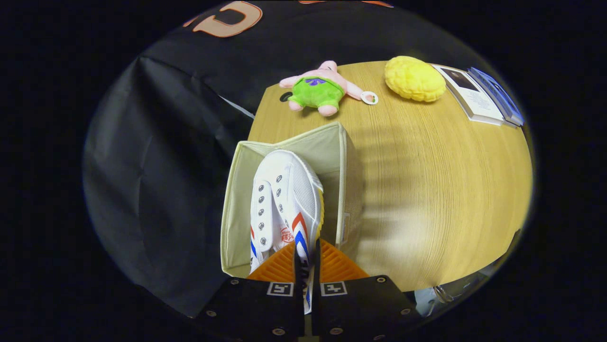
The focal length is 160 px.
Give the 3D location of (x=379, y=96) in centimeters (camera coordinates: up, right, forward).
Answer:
(26.4, 20.4, 35.1)

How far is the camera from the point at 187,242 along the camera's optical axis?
0.609m

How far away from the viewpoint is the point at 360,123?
0.364m

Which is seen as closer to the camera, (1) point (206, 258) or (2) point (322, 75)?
(2) point (322, 75)

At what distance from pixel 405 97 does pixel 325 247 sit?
40.9cm

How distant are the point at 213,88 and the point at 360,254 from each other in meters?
1.093

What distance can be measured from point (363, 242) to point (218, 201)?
832 millimetres

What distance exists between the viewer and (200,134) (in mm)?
693

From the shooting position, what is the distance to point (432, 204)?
0.787 feet

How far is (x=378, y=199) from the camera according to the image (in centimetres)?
30.5

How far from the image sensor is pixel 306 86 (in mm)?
327

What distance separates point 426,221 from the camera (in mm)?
238

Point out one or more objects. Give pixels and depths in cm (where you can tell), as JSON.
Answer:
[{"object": "plush toy", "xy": [319, 90], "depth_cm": 32.5}, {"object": "white shoe", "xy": [279, 200]}, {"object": "wooden worktop", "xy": [441, 190]}, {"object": "open storage box", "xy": [331, 142]}]

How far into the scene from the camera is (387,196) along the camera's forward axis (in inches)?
11.59

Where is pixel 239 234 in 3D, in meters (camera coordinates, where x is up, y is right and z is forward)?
(-0.141, -0.147, 0.291)

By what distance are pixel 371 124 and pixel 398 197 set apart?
0.215m

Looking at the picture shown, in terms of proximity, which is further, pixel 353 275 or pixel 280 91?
pixel 280 91

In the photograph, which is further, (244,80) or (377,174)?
(244,80)
